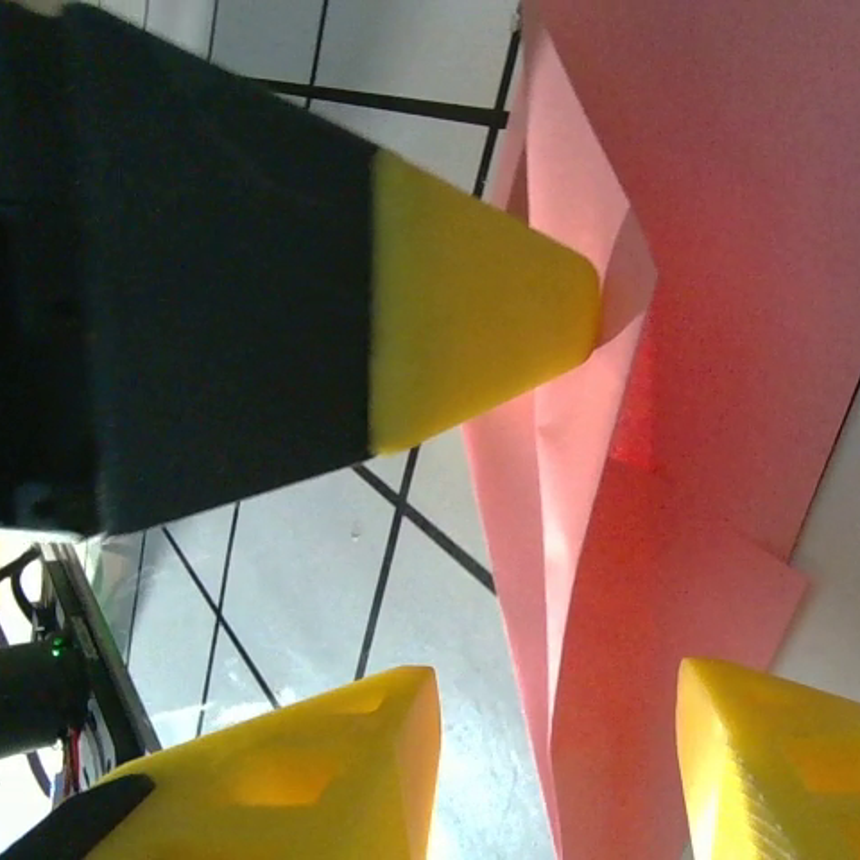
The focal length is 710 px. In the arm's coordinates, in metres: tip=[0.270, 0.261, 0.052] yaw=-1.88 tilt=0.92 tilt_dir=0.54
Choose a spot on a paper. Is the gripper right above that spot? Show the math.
Paper: pixel (748, 151)
Where the gripper would land: (720, 649)
Error right in the image ≈ 0.012 m
Error up in the image ≈ 0.085 m
Image right, in the arm's axes = (cos(yaw), sin(yaw)) = (cos(-1.88), sin(-1.88)) = (-0.304, -0.953)
Image up, in the arm's axes = (-sin(yaw), cos(yaw)) = (0.953, -0.304)
Move = error right · image right + error up · image up = 0.012 · (-0.304, -0.953) + 0.085 · (0.953, -0.304) = (0.077, -0.037) m
New position = tip + move = (0.270, 0.261) + (0.077, -0.037) = (0.347, 0.224) m
Length of the move = √(0.077² + (-0.037)²) = 0.085 m
Lined up (within 0.02 m)? 0.085 ≥ 0.02, so no
